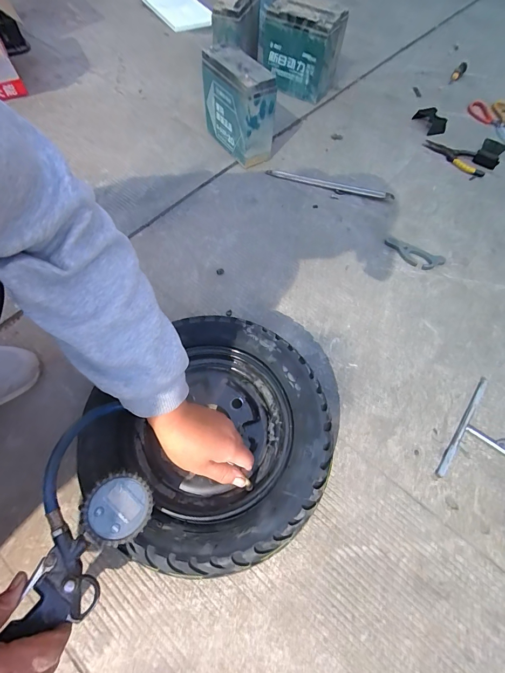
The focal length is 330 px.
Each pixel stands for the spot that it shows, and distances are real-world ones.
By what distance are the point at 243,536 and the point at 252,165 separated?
73.1 centimetres

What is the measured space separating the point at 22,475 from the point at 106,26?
1313 mm

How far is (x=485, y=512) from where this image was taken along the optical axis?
0.441 metres

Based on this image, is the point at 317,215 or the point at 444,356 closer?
the point at 444,356

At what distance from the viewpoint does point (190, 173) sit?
72.0 centimetres

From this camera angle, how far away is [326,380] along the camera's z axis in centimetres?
52.1

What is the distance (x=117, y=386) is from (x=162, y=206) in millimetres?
497

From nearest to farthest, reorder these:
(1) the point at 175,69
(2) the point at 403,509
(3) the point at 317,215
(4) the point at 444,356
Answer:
(2) the point at 403,509 < (4) the point at 444,356 < (3) the point at 317,215 < (1) the point at 175,69

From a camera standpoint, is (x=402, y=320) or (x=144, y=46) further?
(x=144, y=46)

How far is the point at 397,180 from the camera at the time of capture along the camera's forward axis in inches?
30.15

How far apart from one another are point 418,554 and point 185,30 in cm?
143.2

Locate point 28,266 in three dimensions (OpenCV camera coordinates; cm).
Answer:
(-16.3, -5.1, 23.6)

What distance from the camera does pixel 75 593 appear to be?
302 mm

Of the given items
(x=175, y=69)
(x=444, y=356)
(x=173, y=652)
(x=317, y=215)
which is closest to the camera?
(x=173, y=652)

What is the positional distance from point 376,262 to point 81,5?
51.09 inches

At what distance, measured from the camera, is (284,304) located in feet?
1.926

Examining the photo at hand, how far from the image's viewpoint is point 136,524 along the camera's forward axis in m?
0.332

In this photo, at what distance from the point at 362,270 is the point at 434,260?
149 mm

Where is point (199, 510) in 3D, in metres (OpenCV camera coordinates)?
(-0.061, 0.202, 0.377)

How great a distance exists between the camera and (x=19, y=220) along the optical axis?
22.1 cm

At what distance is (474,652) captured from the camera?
371mm

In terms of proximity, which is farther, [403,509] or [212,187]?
[212,187]

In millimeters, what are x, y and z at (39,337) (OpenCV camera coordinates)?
(-350, 1, 535)
